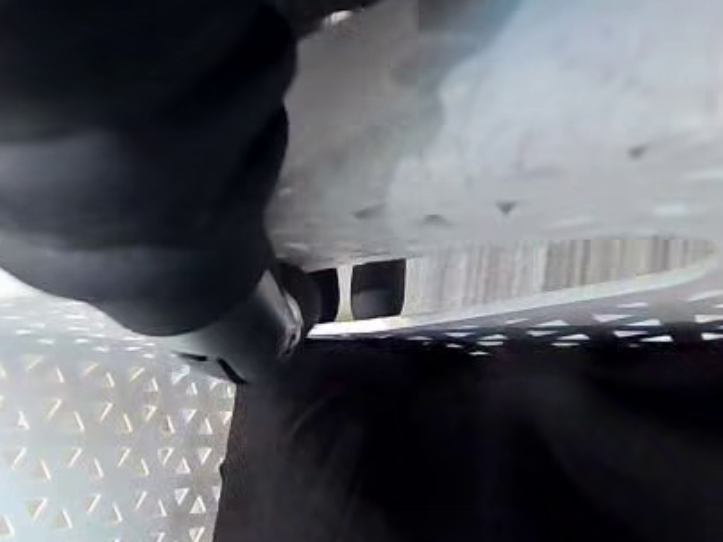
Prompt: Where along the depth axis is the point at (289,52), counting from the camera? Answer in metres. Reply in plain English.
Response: From the viewpoint of this photo, the point at (289,52) is 0.056 m away.

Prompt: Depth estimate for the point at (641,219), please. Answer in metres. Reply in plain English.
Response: In this image, the depth of the point at (641,219) is roughly 0.084 m.

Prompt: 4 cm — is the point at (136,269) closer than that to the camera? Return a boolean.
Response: false

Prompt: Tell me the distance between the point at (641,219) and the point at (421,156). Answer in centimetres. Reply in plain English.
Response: The actual distance between the point at (641,219) and the point at (421,156) is close to 3.5 cm.

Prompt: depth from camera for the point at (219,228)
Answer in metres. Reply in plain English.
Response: The point at (219,228) is at a depth of 0.065 m.

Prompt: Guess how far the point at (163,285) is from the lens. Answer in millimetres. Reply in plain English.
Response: The point at (163,285) is at a depth of 68 mm.

